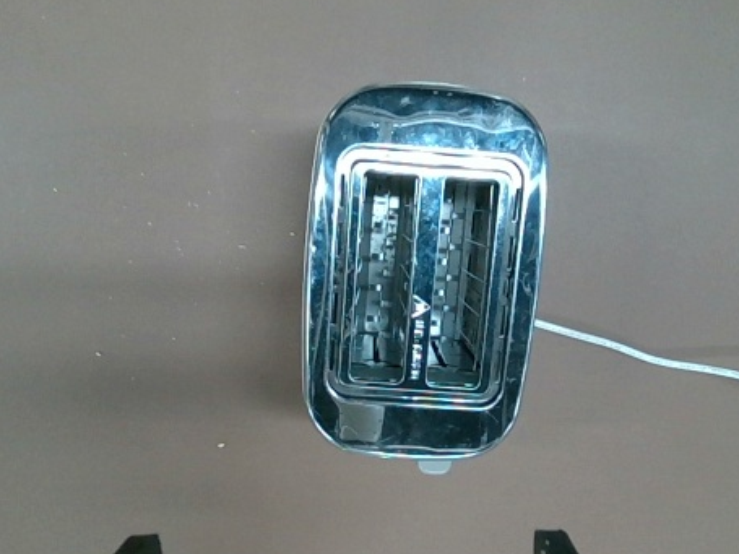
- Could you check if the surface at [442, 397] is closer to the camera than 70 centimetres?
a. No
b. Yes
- b
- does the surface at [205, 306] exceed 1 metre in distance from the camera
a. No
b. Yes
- a
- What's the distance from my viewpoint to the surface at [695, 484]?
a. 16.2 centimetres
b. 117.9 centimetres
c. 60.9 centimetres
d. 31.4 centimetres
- c
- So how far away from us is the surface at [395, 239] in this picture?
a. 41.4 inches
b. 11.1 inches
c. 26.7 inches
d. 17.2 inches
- d
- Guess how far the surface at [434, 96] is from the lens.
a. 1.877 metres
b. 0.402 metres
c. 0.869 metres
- b
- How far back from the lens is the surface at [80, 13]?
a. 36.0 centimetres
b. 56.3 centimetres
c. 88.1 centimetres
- b
